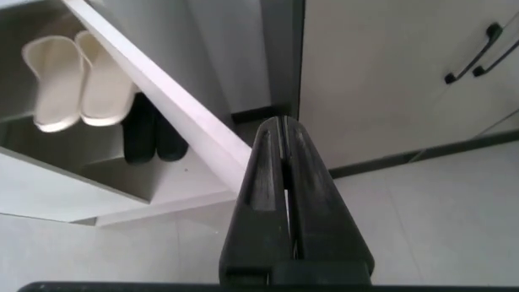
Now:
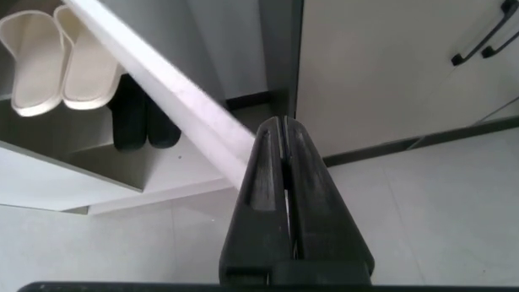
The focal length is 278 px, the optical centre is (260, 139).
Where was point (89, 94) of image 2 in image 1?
[106, 112]
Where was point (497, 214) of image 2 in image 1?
[500, 227]
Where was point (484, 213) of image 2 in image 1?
[488, 226]
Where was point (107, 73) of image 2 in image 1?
[122, 92]
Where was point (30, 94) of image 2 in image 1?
[52, 111]
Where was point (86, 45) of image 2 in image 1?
[103, 67]
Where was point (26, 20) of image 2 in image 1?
[49, 44]
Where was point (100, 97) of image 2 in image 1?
[116, 114]
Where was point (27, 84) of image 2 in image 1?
[49, 103]
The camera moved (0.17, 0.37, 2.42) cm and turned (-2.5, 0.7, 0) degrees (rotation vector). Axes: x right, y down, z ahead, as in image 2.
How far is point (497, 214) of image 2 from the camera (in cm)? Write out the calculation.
Match in image 1: (500, 227)
Lens distortion: small
With the camera's turn undone = (500, 227) rotated by (2.5, -0.7, 0) degrees = (491, 213)
Parallax in x = 491 - 497 = -6 px, too small to triangulate
Estimated depth ≈ 89.1 cm
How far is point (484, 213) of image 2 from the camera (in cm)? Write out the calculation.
Match in image 1: (488, 226)
Lens distortion: small
With the camera's turn undone = (488, 226) rotated by (2.5, -0.7, 0) degrees = (480, 212)
Parallax in x = 480 - 484 = -4 px, too small to triangulate
Estimated depth ≈ 89.4 cm
